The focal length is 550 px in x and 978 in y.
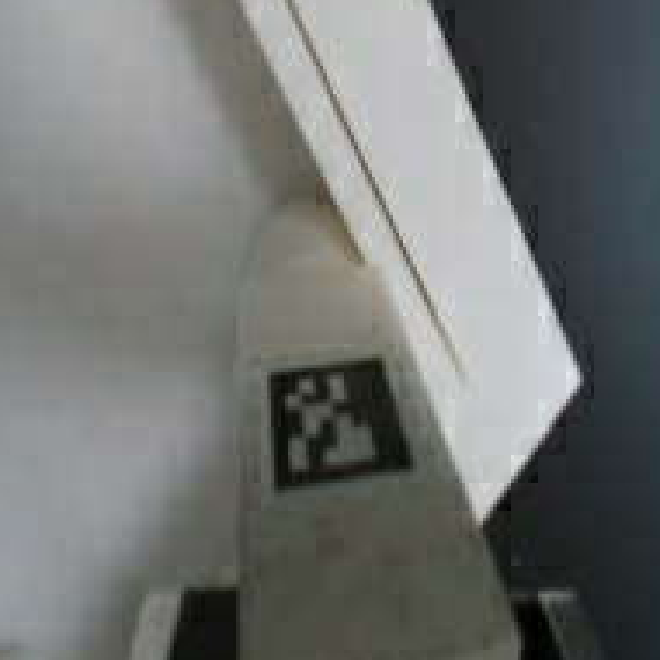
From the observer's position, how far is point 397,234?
12.1cm

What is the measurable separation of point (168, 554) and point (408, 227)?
91mm

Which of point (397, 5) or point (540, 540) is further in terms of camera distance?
point (540, 540)

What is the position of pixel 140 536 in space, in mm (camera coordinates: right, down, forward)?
(-55, 34, 159)

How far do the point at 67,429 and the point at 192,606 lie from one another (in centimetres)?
8.7

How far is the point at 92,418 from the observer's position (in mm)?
150

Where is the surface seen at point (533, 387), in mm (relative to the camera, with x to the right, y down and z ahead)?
(48, 8, 131)

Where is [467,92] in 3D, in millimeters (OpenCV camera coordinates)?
(36, -35, 144)

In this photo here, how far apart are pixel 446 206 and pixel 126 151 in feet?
0.256

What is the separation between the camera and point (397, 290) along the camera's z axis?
12.3cm

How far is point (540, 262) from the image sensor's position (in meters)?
0.157

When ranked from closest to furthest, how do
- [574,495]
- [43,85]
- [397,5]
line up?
1. [397,5]
2. [43,85]
3. [574,495]

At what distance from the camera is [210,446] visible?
0.155 meters

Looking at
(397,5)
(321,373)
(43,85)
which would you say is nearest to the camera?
(321,373)

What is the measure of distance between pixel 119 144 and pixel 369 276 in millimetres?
66

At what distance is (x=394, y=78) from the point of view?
11.3cm

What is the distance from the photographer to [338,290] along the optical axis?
0.103 metres

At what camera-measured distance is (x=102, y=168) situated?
0.136m

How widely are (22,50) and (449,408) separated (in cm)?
11.1

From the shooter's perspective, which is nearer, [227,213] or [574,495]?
[227,213]

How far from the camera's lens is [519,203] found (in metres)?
0.153

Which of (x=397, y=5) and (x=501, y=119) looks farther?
(x=501, y=119)

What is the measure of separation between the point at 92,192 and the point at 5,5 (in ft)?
0.097
